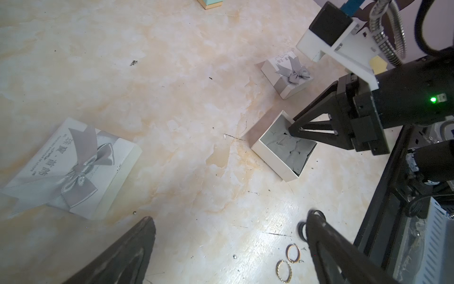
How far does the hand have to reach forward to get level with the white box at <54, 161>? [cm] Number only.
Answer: 6
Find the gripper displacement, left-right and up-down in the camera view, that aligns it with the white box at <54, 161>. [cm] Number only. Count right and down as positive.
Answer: (-16, 0)
